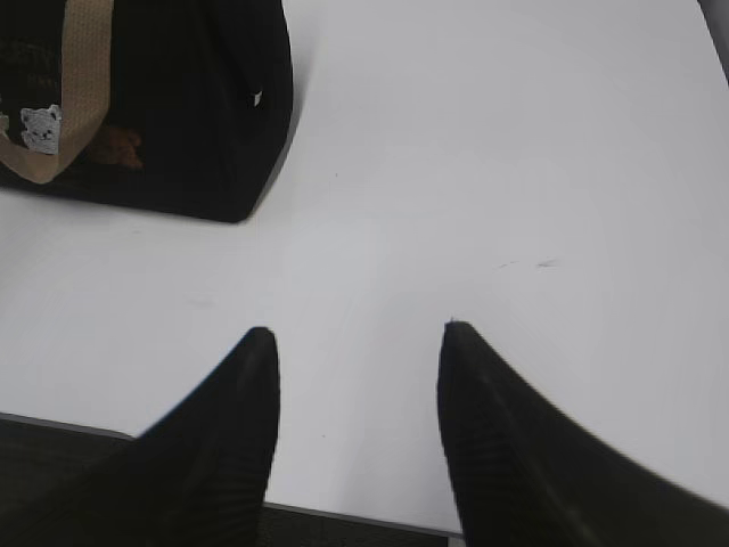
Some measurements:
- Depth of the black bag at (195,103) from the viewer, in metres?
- I'd say 0.346 metres.
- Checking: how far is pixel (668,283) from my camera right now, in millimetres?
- Estimated at 390 millimetres.
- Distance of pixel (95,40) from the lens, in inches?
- The camera is 12.8 inches from pixel (95,40).
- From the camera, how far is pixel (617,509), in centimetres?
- It's 6.1 centimetres away.
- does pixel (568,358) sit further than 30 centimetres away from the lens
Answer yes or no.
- yes
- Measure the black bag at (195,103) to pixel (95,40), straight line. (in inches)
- Straight line: 2.5 inches.
